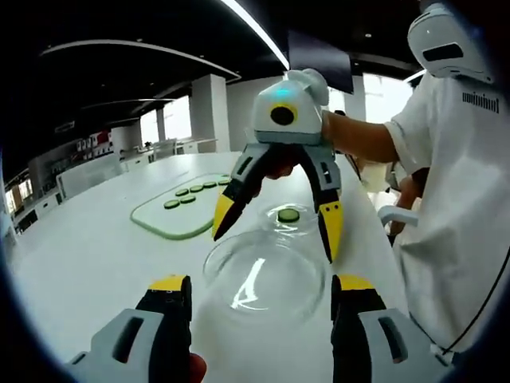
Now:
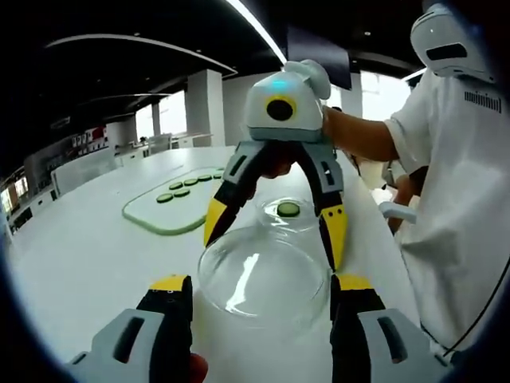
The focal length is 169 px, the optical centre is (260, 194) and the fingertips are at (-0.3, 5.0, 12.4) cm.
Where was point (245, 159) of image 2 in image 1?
[252, 160]
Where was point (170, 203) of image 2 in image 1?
[177, 209]
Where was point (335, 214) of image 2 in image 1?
[332, 209]
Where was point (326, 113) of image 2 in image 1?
[326, 118]
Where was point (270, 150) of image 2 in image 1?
[274, 152]
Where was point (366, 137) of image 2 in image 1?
[367, 139]
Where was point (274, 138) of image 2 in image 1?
[278, 141]
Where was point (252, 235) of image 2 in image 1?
[254, 239]
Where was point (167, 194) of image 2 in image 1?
[174, 200]
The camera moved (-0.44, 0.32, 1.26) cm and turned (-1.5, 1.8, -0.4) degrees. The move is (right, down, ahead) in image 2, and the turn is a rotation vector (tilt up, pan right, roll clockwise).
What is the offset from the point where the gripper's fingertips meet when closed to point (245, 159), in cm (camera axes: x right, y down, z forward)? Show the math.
Match in image 1: (252, 160)
Lens distortion: small
Without the rotation = (252, 160) rotated by (1.5, -1.8, 0.4) degrees = (247, 155)
Parallax in y = 155 - 159 = -4 px, too small to triangulate
Depth ≈ 17.6 cm
Right of the camera ≈ -1.5 cm
Down from the camera ≈ -3.8 cm
From the fingertips = (right, down, depth) - fingertips = (-1.5, -3.8, 17.6) - (-0.3, 5.0, 12.4) = (-1.2, -8.8, 5.2) cm
If I closed now, would that point be between the fingertips? no
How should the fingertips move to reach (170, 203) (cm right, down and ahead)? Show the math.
Match in image 1: (177, 209)
Lens distortion: small
Without the rotation = (177, 209) rotated by (1.5, -1.8, 0.4) degrees = (170, 204)
Parallax in y = 204 - 203 = 1 px, too small to triangulate
Depth ≈ 25.8 cm
Right of the camera ≈ -15.2 cm
Down from the camera ≈ 1.6 cm
From the fingertips = (right, down, depth) - fingertips = (-15.2, 1.6, 25.8) - (-0.3, 5.0, 12.4) = (-14.9, -3.4, 13.4) cm
If I closed now, would that point be between the fingertips? no
